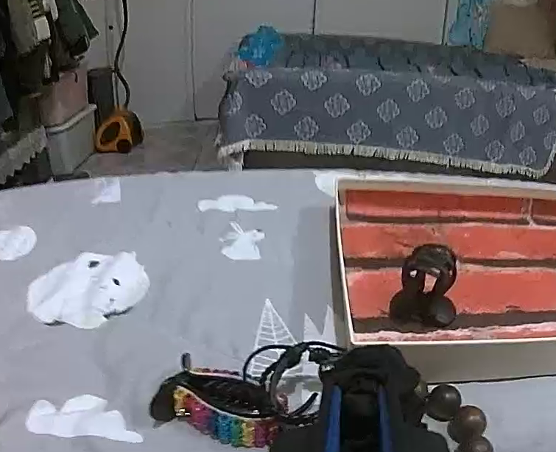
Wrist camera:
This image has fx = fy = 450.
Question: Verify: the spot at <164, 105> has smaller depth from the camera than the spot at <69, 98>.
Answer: no

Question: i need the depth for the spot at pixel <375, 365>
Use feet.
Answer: about 0.4 ft

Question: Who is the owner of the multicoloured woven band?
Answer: The photograph cannot reveal its owner.

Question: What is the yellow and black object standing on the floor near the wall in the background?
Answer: It appears to be a canister vacuum cleaner with a dark hose.

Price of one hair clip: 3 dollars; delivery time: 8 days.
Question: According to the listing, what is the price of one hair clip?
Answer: 3 dollars.

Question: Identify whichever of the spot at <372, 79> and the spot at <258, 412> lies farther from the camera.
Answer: the spot at <372, 79>

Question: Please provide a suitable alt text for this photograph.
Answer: A robot gripper reaches over a grey patterned surface holding bracelets and a shallow box, with a covered sofa in the background.

